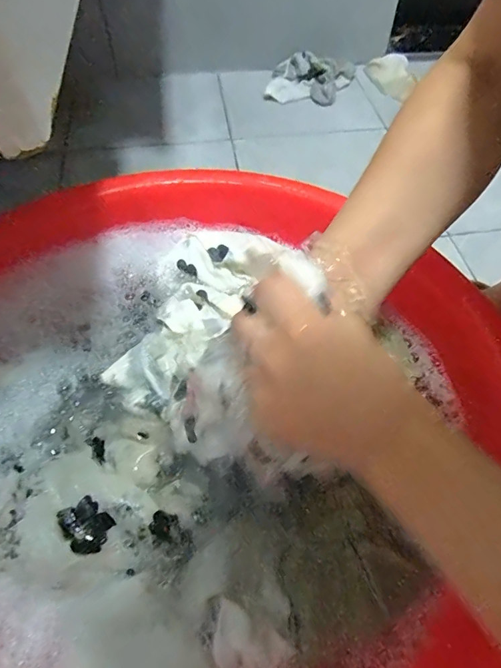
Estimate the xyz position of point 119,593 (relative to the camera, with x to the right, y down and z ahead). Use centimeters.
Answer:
(-8.4, 16.7, 26.7)

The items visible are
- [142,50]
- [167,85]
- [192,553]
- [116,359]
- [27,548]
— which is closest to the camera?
[27,548]

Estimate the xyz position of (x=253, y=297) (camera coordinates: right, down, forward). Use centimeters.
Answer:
(0.2, -2.2, 24.6)

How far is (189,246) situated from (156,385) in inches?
6.27

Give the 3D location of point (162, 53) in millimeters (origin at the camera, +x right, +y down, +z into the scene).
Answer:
(-168, -535, 802)

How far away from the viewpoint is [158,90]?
2.788 feet

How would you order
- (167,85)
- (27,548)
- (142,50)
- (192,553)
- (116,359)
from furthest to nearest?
(167,85), (142,50), (116,359), (192,553), (27,548)

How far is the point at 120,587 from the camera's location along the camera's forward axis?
268 mm

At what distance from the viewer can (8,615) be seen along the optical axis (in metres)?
0.255

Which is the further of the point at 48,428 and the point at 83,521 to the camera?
the point at 48,428

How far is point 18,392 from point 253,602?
0.238 metres

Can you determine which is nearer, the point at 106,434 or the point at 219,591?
the point at 219,591

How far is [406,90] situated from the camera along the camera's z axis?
829 mm

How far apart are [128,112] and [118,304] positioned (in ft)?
1.966

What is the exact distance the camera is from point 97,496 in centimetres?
28.5

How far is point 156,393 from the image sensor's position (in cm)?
35.2

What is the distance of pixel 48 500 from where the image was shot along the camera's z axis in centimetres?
28.0

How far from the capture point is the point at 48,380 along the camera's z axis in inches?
13.63

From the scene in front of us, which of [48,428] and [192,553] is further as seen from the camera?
[48,428]

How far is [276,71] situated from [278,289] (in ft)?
2.740

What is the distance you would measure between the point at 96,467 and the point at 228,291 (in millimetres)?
202

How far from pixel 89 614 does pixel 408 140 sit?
372mm

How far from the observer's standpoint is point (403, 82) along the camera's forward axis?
0.833m
